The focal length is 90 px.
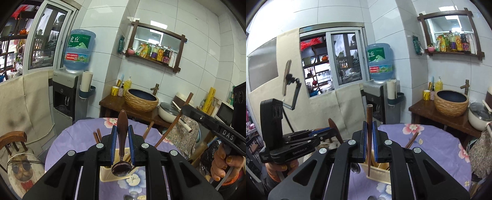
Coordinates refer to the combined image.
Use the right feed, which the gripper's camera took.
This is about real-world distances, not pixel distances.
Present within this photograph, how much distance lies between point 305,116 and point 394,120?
104.1 centimetres

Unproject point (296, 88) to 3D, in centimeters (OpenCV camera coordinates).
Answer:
(-35.4, -5.4, 36.3)

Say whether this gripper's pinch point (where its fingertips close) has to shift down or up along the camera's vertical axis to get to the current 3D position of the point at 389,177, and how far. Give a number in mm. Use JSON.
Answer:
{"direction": "down", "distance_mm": 232}

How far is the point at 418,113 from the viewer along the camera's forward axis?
80.2 cm

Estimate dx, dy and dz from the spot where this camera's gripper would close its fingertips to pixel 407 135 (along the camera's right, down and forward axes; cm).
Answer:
(24.4, 19.6, 40.9)

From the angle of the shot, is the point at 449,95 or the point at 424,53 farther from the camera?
the point at 424,53

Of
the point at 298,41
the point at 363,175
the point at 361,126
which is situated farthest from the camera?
the point at 361,126

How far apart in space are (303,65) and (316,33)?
1.275 feet

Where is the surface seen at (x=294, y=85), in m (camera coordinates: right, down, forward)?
(-0.764, -0.146, 0.738)

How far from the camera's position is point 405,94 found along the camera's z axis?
98.0cm

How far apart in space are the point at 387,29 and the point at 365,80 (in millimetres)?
697

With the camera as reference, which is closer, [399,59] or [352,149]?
[352,149]

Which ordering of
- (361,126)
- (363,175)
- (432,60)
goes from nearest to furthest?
(363,175) < (432,60) < (361,126)

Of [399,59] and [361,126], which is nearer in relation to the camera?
[399,59]

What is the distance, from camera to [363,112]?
4.079 ft

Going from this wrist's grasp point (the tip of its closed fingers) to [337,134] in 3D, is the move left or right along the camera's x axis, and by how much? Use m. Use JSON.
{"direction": "left", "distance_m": 0.068}

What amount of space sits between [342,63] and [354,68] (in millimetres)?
174

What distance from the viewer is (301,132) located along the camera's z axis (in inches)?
6.76

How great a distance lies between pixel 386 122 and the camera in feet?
3.378

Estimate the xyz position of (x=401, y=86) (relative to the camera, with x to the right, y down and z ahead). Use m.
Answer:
(0.359, -0.137, 0.990)

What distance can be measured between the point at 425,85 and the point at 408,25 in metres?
0.744

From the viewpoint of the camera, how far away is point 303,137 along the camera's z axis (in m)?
0.163

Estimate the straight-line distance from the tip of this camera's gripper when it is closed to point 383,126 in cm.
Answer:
57.0

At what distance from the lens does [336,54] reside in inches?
39.03

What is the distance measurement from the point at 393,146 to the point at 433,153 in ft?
1.598

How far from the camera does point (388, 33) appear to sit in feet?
2.828

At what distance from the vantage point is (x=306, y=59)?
874 mm
